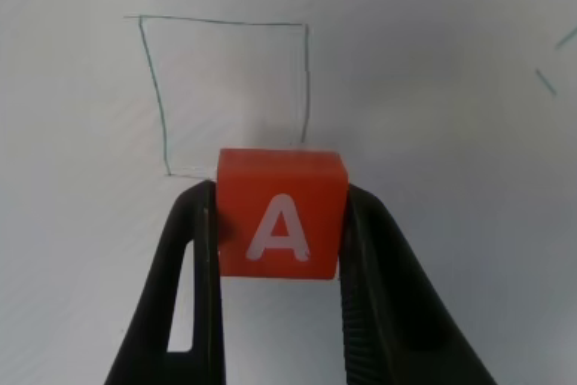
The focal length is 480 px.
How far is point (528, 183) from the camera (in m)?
0.152
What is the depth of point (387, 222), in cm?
10.2
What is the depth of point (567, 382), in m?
0.181
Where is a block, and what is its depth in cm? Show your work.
Pixel: (280, 188)
Endpoints: (278, 277), (283, 151)
Span in pixels = sqrt((283 - 278)^2 + (277 - 151)^2) = 126 px
Physical span: about 3.1 cm
Distance from the camera = focal length * physical span / span in pixels = 480 * 3.1 / 126 = 11.8 cm
